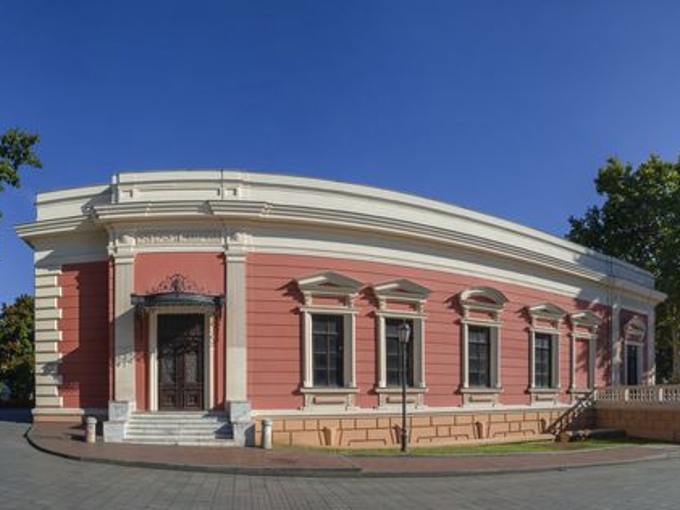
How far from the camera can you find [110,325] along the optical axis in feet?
60.5

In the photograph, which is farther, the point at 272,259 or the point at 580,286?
the point at 580,286

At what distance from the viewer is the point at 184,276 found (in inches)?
723

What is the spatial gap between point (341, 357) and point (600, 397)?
1338cm

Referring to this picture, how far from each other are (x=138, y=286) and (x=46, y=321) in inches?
127

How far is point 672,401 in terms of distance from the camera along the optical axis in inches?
973

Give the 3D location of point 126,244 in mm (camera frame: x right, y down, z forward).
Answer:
(-5919, -291, 18552)

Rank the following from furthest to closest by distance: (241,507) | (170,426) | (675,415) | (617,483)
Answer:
(675,415), (170,426), (617,483), (241,507)

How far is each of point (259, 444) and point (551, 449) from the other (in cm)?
923

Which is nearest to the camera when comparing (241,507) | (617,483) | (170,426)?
(241,507)

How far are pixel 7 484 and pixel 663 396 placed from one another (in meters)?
22.7

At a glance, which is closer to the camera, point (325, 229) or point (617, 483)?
point (617, 483)

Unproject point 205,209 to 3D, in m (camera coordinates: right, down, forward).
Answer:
(-3.67, -1.26, 18.32)

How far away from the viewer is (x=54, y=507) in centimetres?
897

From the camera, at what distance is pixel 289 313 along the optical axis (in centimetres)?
1892

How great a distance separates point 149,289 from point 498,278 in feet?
39.9

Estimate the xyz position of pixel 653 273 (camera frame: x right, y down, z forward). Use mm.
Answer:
(15628, 928, 33407)

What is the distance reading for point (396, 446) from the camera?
19.9m

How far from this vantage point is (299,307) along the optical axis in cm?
1900

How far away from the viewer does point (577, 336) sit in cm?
2728

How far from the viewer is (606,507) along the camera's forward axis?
422 inches

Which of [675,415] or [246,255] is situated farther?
[675,415]

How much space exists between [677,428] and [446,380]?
31.0ft
